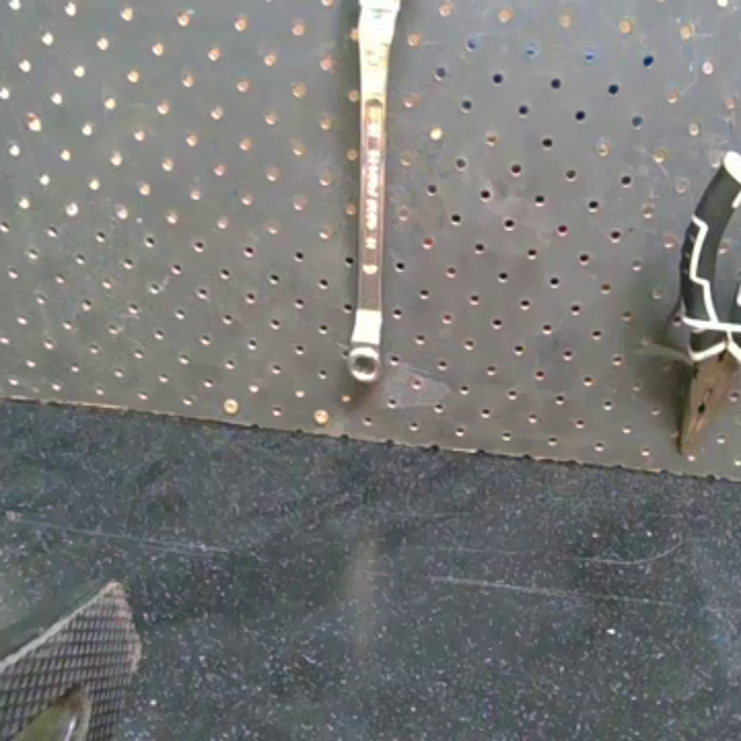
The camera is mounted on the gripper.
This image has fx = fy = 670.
In this picture, the pegboard at (x=89, y=153) is left of the gripper or right?
=> left
Distance between end-effector fingertips and the pliers at (x=729, y=332)?
=> 25.1 cm
The pegboard at (x=89, y=153) - up or down from the tool axis in the wrist image?
=> up
Checking: how far is the pegboard at (x=89, y=153) from my camera right now?
=> 32.8 cm
